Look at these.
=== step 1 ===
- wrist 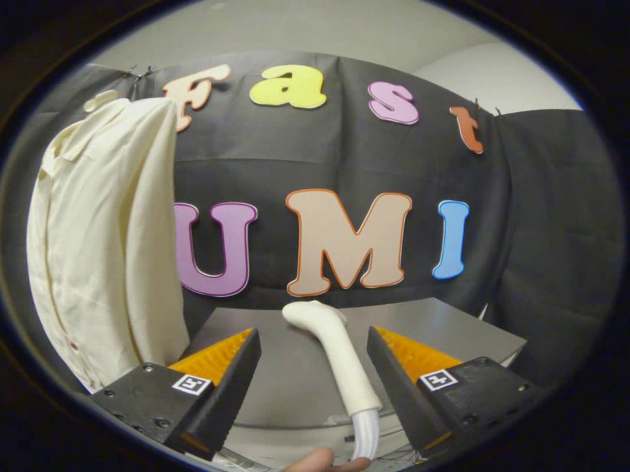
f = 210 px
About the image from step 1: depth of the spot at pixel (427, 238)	60.8 cm
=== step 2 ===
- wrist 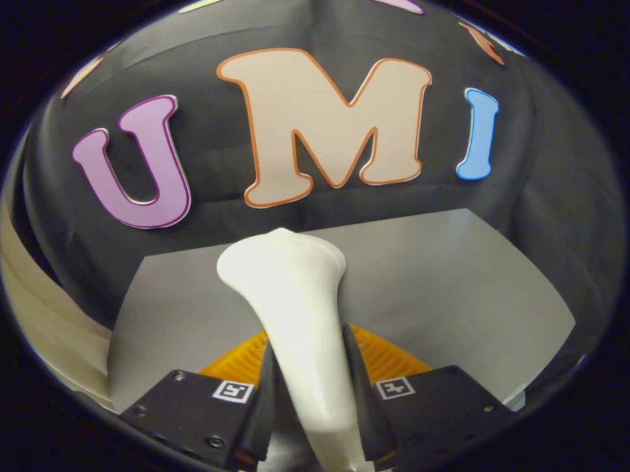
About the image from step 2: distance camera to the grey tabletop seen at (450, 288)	18.6 cm
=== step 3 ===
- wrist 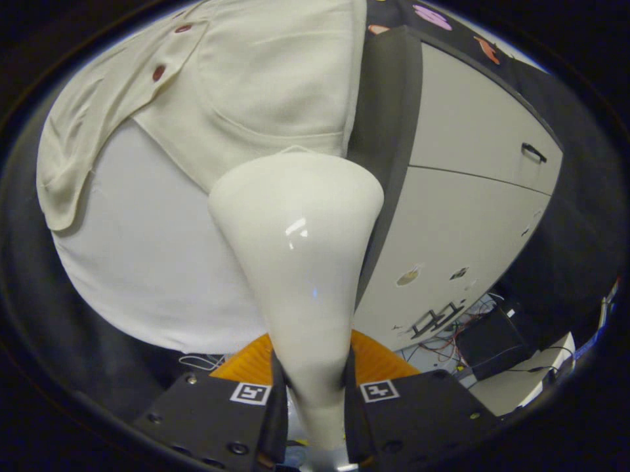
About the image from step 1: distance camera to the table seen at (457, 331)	29.0 cm
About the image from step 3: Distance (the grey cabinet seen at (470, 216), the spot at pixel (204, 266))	31.2 cm
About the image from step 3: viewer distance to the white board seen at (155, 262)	16.1 cm
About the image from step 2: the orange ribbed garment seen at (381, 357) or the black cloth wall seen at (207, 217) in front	The orange ribbed garment
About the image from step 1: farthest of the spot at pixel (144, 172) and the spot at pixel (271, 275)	The spot at pixel (271, 275)
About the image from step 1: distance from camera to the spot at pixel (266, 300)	54.7 cm
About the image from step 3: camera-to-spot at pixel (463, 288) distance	40.4 cm
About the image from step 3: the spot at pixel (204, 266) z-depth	17.9 cm
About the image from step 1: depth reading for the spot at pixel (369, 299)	59.4 cm
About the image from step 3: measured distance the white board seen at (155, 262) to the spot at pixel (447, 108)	30.4 cm
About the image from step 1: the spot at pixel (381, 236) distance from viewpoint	57.3 cm
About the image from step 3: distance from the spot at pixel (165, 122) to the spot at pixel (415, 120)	18.3 cm
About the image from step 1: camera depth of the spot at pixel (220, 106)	48.1 cm
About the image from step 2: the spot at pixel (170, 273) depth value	22.8 cm
